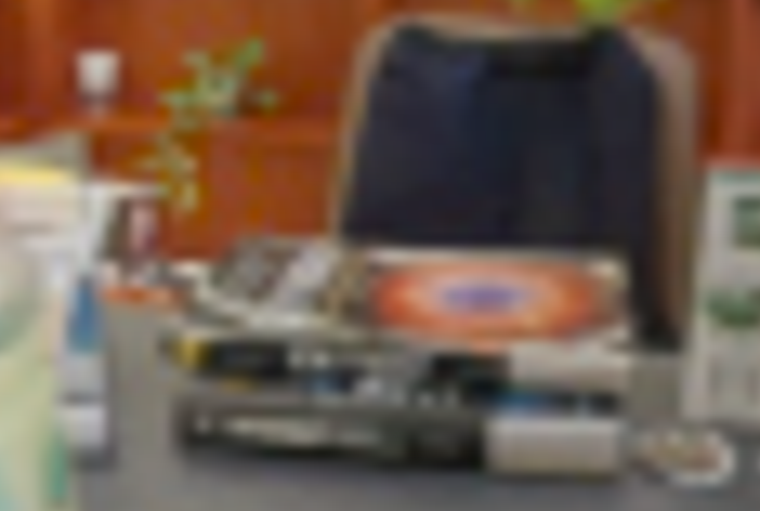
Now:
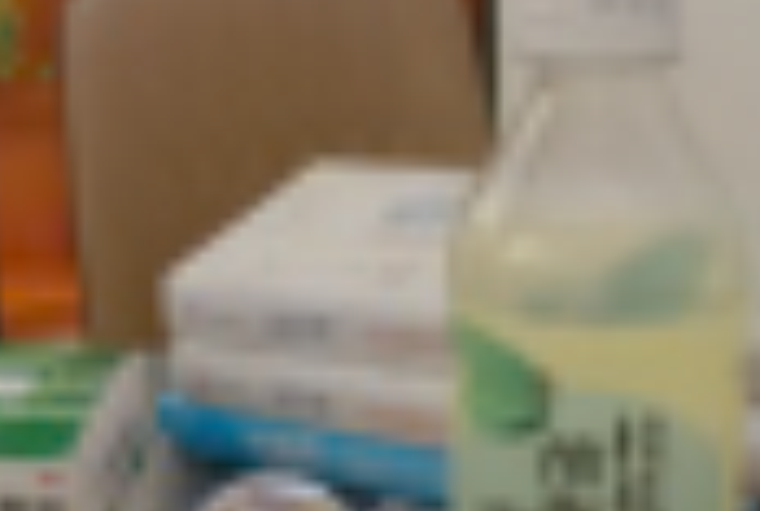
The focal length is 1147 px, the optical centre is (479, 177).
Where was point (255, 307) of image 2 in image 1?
out of view
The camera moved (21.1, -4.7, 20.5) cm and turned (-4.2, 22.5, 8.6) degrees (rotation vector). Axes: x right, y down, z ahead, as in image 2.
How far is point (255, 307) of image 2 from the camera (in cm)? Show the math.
Same point in image 1: out of view, so can't triangulate
Estimated depth ≈ 40.6 cm
